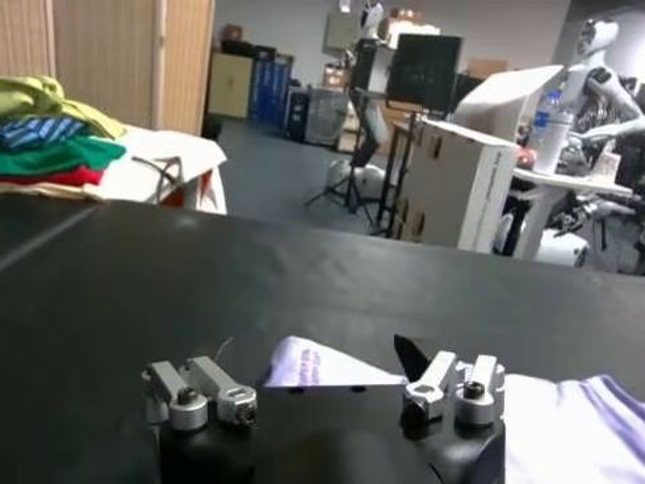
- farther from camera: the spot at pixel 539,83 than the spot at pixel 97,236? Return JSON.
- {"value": true}
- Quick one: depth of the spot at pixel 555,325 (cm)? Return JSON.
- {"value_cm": 45.2}
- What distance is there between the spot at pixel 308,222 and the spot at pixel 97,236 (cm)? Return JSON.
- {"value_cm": 261.1}
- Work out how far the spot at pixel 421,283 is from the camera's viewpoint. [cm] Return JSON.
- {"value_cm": 49.3}
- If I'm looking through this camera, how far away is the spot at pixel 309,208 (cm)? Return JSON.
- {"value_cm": 337.0}
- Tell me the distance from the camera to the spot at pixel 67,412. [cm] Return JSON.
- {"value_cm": 24.7}
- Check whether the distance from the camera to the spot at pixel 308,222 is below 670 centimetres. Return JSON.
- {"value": true}
